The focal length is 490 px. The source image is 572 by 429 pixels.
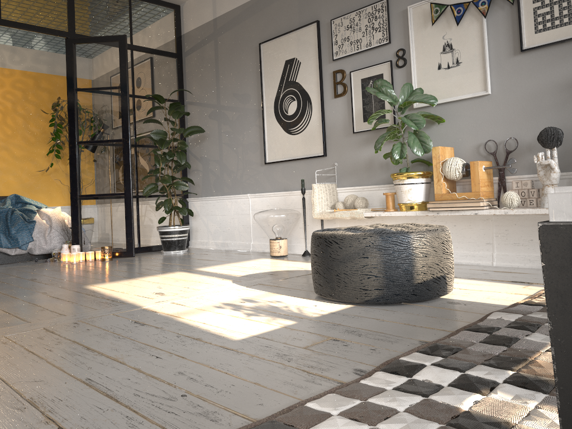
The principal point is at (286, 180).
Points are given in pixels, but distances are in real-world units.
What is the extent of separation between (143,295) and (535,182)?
2.53 metres

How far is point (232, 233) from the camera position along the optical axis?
5.42 meters

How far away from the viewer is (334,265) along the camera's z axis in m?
2.36

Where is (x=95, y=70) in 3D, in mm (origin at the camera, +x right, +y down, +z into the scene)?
(-1982, -1153, 5150)

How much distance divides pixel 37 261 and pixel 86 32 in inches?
97.6

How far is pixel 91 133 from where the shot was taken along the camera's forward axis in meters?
5.12

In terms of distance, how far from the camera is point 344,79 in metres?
4.28

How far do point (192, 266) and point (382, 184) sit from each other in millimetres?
1700

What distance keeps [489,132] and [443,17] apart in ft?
3.00

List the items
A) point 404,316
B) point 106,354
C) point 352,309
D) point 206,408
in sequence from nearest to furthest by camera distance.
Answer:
point 206,408 < point 106,354 < point 404,316 < point 352,309

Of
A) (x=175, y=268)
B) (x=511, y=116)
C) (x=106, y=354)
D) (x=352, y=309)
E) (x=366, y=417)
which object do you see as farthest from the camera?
(x=175, y=268)

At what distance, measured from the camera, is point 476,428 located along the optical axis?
1.01 meters

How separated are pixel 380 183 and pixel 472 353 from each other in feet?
8.50

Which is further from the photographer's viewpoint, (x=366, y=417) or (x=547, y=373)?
(x=547, y=373)

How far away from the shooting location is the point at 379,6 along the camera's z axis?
13.1ft

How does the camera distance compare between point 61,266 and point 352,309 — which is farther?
point 61,266

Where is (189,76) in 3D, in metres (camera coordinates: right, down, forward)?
(-1.18, -1.27, 6.02)

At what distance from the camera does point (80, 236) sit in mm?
5084

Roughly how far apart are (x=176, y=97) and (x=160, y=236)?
1.76 metres

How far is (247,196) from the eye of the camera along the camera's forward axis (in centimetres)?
522

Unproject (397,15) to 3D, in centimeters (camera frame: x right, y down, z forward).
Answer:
(88, -130, 390)

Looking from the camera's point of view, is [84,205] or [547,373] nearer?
[547,373]

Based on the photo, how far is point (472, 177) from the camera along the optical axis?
3.19 metres
